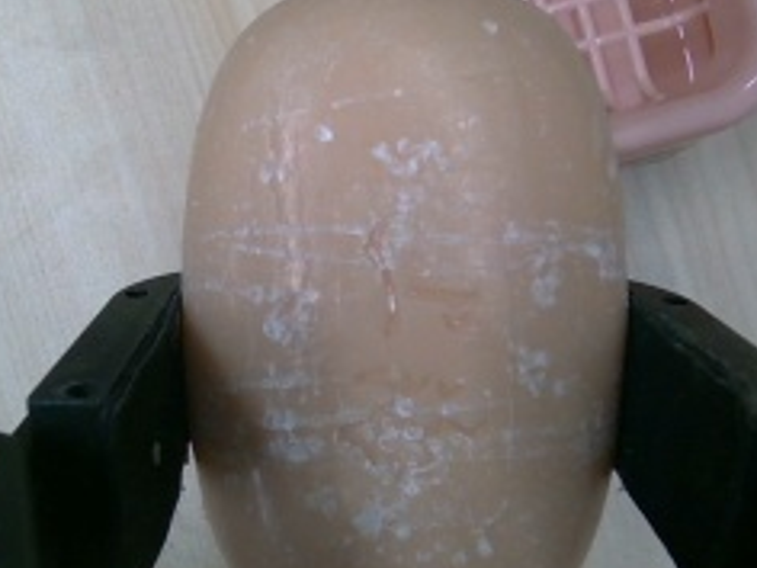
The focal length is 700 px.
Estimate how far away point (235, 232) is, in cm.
7.9
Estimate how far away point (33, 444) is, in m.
0.067
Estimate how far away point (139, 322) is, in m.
0.081
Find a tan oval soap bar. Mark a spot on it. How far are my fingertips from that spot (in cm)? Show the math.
Where the fingertips would meet: at (381, 309), depth ≈ 11.2 cm
Tan oval soap bar: at (405, 280), depth ≈ 7.4 cm
Forward = object depth - fingertip depth = 7.4 - 11.2 = -3.8 cm
Right of the fingertips ≈ 0.0 cm
Down from the fingertips ≈ -0.5 cm
Distance = sqrt(forward^2 + right^2 + down^2) = sqrt((-3.8)^2 + 0.0^2 + (-0.5)^2) = 3.8 cm
